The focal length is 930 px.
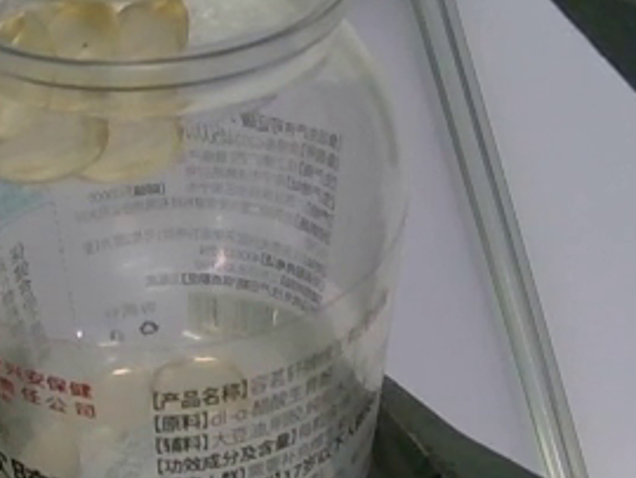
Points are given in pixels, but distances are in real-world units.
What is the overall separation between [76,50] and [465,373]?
2.633 ft

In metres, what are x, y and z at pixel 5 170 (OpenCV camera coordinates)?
(-0.027, -0.006, 0.077)

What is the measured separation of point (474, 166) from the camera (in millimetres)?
834

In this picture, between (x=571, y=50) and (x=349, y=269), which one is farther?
(x=571, y=50)

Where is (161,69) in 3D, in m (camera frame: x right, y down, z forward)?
(-0.012, -0.013, 0.072)

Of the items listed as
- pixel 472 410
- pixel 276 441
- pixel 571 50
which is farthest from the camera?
pixel 472 410

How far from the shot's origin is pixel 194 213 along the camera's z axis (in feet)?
0.254

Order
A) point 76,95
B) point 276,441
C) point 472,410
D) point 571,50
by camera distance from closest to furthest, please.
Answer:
point 76,95 < point 276,441 < point 571,50 < point 472,410

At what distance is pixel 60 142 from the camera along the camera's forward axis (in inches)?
2.96

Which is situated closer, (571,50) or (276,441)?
(276,441)

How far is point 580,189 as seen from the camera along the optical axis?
78.3 centimetres

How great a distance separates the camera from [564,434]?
874mm

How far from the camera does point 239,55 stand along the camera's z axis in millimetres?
73

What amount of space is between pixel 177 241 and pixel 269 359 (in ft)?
0.052

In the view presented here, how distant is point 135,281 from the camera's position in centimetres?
8.0

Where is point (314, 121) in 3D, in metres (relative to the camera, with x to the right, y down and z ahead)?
(0.000, -0.010, 0.079)

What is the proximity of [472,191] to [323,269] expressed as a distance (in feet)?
2.523

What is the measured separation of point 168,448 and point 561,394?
82.5 centimetres

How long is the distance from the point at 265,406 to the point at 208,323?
0.013 meters

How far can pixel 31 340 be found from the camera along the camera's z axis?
0.084m

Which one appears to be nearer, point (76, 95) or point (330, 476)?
point (76, 95)

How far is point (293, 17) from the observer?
0.075 metres
